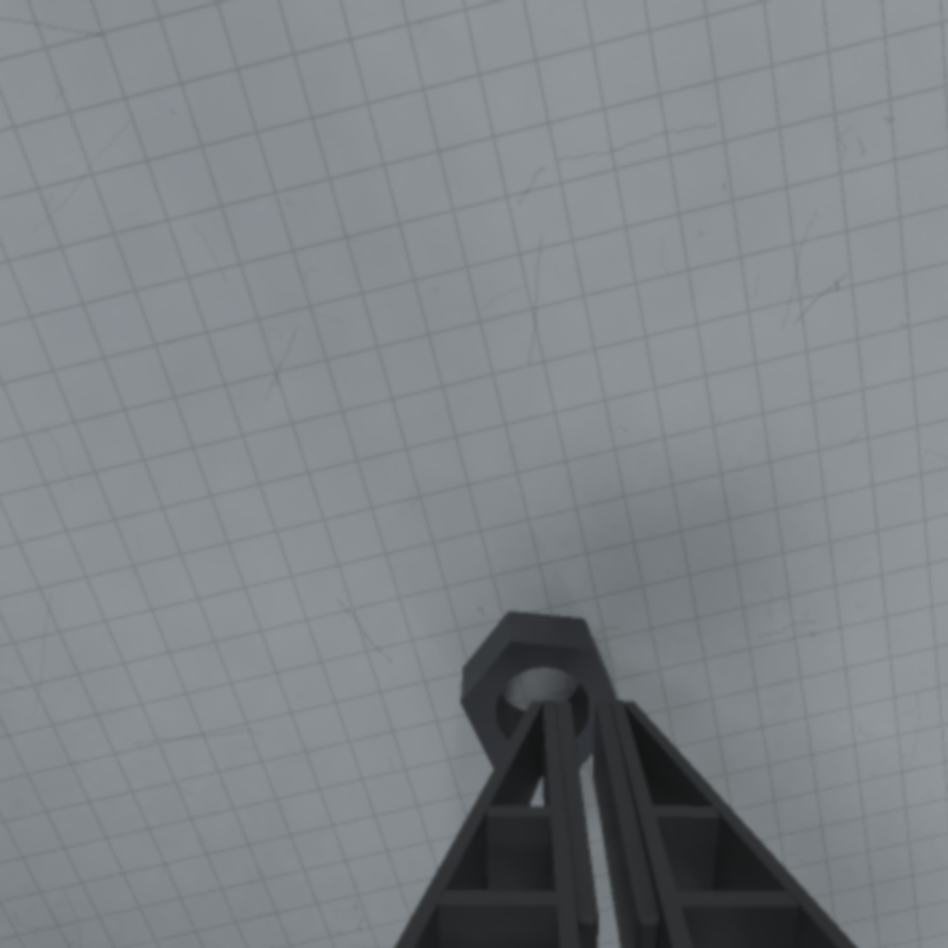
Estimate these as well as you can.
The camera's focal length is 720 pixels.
left/right + up/down from the gripper's centerline to the nut
9 millimetres left / 6 millimetres up
What vertical jog, in the gripper's own frame, puts the fingertips in line with the surface at [60, 446]?
[A] 40 millimetres up
[B] 40 millimetres down
A
Find the depth of the surface at [60, 446].
[A] 71 millimetres
[B] 40 millimetres
[C] 126 millimetres
[D] 223 millimetres
C
how far left-right is the surface at [60, 446] relative to the hand
[A] 90 millimetres right
[B] 90 millimetres left
B
Along the gripper's forward direction, how far do the fingertips have left to the nut?
16 millimetres
